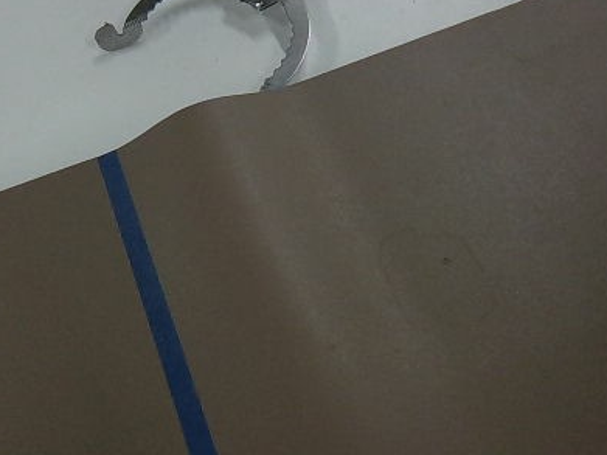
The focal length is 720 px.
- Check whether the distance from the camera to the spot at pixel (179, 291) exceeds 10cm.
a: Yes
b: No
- a: Yes
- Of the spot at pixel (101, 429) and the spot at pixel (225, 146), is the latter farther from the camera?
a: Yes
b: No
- a: Yes
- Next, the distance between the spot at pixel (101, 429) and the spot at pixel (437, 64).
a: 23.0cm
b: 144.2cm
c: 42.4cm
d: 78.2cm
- a: 23.0cm
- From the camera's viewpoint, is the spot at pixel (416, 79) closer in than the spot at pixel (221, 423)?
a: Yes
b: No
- b: No
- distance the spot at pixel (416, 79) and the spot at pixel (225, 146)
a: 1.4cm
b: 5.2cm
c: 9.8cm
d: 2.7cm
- c: 9.8cm
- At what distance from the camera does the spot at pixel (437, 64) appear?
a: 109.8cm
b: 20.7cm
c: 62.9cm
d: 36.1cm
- d: 36.1cm
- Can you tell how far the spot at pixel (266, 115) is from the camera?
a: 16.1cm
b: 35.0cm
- b: 35.0cm
